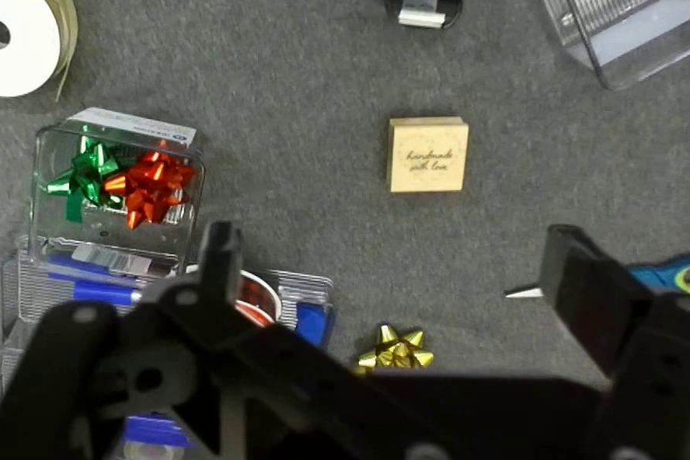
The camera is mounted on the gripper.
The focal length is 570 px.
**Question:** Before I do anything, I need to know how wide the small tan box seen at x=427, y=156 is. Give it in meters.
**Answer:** 0.056 m

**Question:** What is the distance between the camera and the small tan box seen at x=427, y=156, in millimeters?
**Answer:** 401 mm

